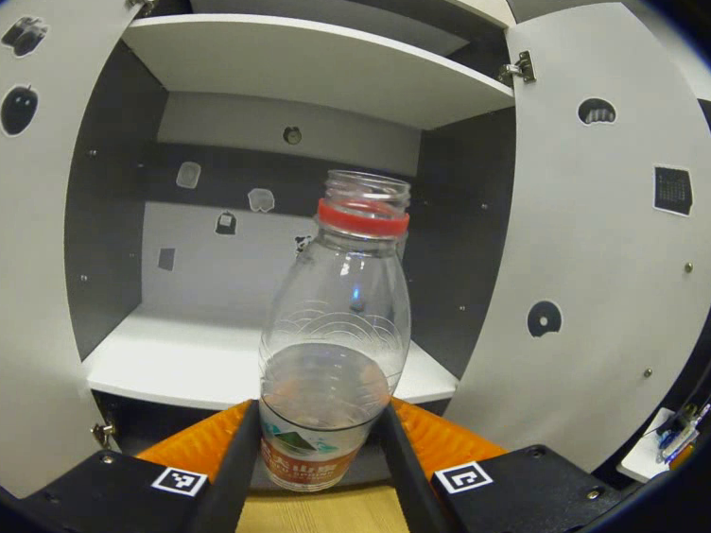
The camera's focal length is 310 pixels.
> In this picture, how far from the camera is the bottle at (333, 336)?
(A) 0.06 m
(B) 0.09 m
B
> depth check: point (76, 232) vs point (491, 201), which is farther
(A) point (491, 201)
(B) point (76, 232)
A
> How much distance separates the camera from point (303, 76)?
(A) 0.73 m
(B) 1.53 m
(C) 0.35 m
C
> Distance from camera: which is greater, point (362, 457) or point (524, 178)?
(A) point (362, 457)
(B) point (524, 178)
A
